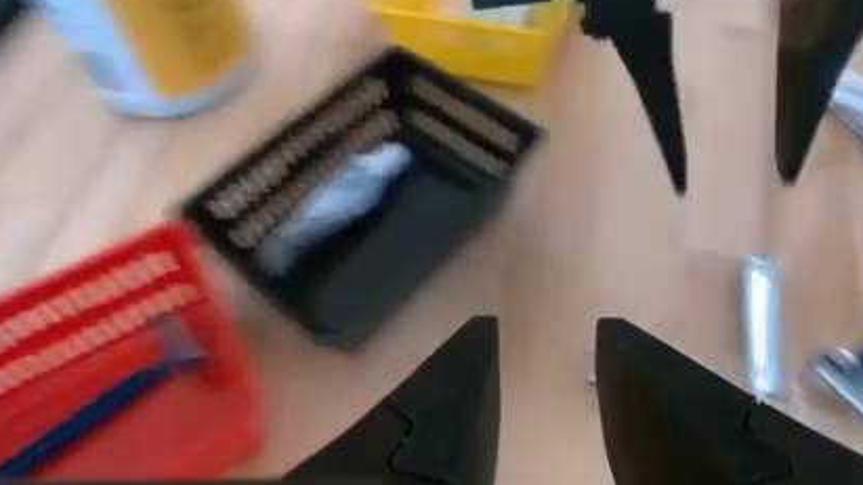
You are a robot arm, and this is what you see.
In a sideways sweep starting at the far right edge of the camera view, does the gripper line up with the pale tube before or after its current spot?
after
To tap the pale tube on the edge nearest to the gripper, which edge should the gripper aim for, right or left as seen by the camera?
right
